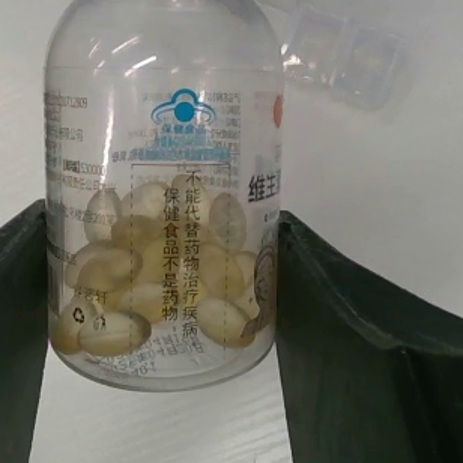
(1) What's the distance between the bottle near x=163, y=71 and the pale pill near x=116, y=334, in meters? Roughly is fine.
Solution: 0.05 meters
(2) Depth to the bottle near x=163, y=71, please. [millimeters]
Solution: 104 millimeters
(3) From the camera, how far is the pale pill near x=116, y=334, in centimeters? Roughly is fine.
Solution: 11 centimeters
